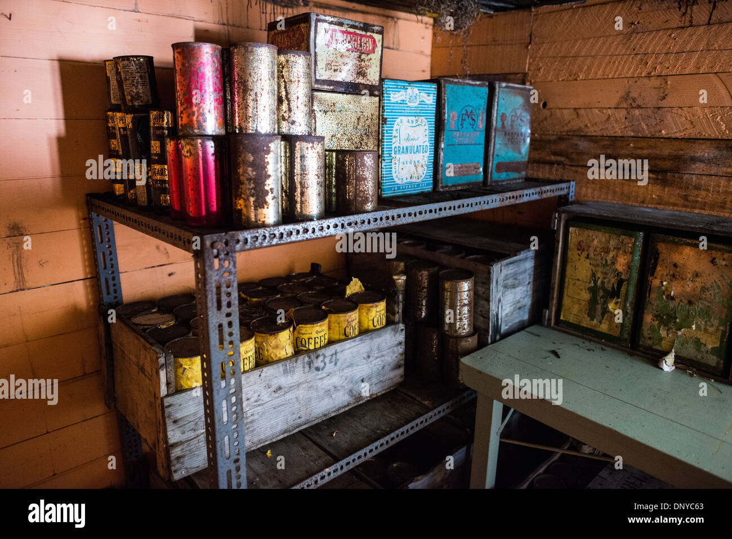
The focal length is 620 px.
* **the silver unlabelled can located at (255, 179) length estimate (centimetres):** 13.0
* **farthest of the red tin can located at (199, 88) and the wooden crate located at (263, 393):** wooden crate
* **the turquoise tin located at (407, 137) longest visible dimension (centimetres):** 22.2
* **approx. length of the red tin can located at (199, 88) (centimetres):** 13.0
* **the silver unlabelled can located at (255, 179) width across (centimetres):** 6.8
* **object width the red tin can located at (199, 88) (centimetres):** 6.7
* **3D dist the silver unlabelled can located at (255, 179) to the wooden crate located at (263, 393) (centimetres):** 42.0
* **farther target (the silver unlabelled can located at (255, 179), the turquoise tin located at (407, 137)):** turquoise tin
